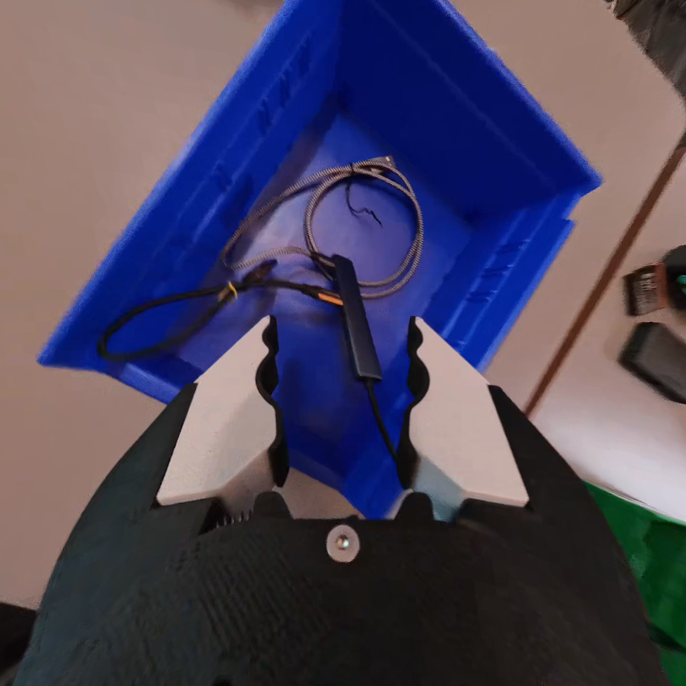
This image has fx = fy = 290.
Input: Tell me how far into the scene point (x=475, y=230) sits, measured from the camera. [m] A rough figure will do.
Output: Looks like 0.29 metres.
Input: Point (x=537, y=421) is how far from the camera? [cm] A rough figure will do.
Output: Somewhere near 34 centimetres.
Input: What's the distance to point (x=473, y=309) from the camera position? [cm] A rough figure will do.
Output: The depth is 23 centimetres.
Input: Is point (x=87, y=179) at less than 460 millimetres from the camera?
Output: yep
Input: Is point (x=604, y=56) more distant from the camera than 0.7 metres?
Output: nope
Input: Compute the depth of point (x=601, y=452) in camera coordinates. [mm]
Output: It's 373 millimetres away.
